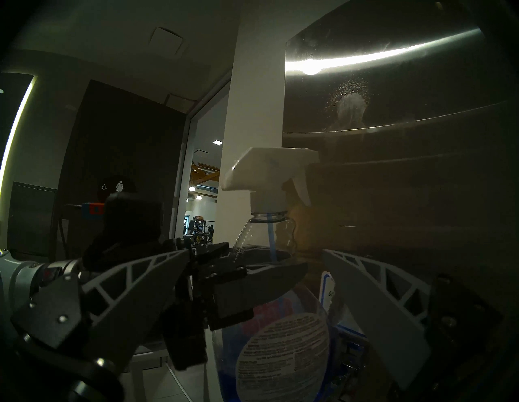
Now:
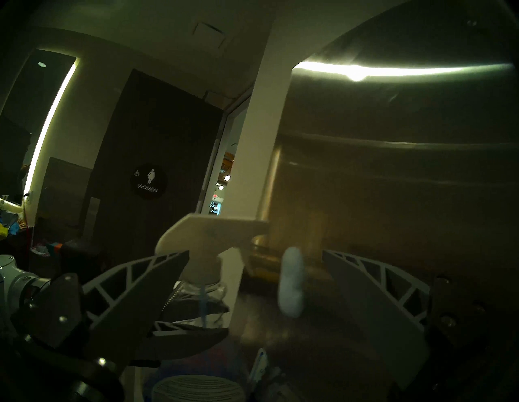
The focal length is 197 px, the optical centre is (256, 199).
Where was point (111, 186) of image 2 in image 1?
[78, 204]
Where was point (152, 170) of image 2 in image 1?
[120, 182]
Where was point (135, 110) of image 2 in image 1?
[96, 121]
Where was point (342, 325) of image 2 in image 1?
[402, 201]
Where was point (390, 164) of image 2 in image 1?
[398, 82]
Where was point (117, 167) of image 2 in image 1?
[82, 183]
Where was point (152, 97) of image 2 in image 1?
[111, 106]
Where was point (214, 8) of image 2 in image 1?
[172, 12]
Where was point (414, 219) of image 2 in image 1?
[427, 108]
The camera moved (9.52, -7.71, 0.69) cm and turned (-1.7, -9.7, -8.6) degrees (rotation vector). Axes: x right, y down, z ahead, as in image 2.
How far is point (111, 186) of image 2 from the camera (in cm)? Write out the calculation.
Match in image 1: (78, 204)
Lens distortion: too large to triangulate
Depth by eye ≈ 146.1 cm
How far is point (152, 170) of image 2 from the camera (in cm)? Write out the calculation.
Match in image 1: (120, 182)
Lens distortion: too large to triangulate
Depth by eye ≈ 162.4 cm
